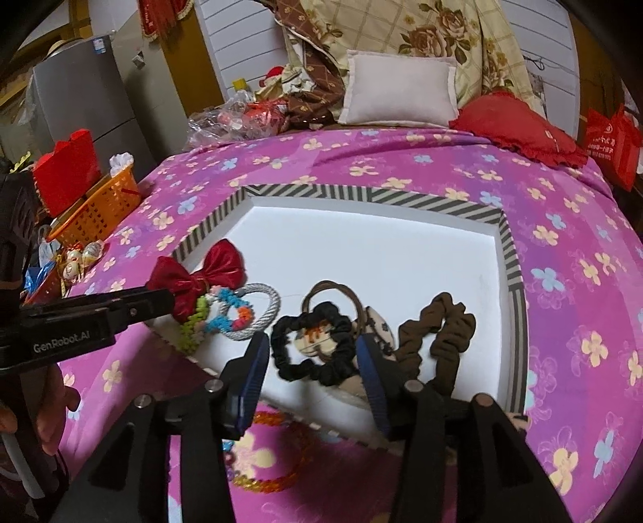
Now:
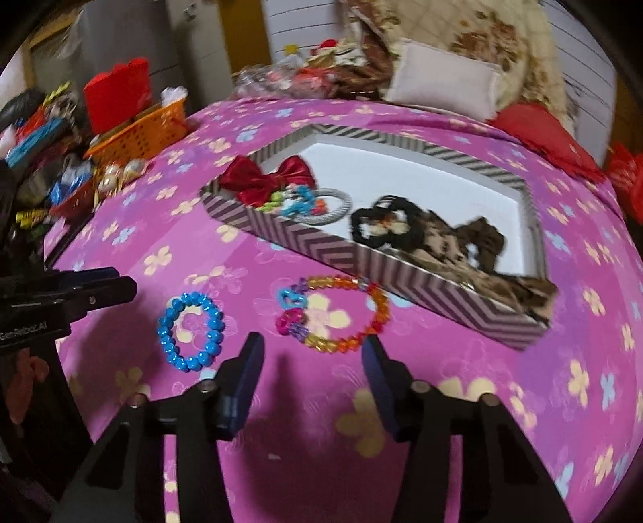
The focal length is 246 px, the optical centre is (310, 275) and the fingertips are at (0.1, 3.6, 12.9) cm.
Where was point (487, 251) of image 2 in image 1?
[445, 360]
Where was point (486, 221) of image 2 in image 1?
[449, 298]
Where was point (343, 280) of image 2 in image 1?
[268, 417]
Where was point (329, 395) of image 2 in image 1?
out of view
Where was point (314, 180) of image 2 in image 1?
[242, 271]
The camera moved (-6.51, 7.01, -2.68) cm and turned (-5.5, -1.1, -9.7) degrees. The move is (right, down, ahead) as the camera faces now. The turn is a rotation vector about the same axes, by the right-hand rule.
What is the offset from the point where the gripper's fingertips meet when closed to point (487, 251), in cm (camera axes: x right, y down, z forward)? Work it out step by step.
Match in image 1: (445, 360)
Lens distortion: too large to triangulate
Depth by eye ≈ 15.5 cm
Right of the camera ≈ 13.8 cm
Down from the camera ≈ -1.9 cm
From the fingertips = (right, down, depth) − fingertips = (13.8, -1.9, 15.5) − (0.1, 3.6, 12.9) = (13.7, -5.5, 2.6) cm
Is that point where the fingertips would close? no
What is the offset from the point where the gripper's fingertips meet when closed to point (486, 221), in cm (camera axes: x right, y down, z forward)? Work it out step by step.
Match in image 1: (449, 298)
Lens distortion: too large to triangulate
Depth by eye ≈ 18.1 cm
Right of the camera ≈ 16.4 cm
Down from the camera ≈ -5.0 cm
From the fingertips = (right, down, depth) − fingertips = (16.4, -5.0, 18.1) − (0.1, 3.6, 12.9) = (16.3, -8.6, 5.2) cm
Is that point where the fingertips would close? no
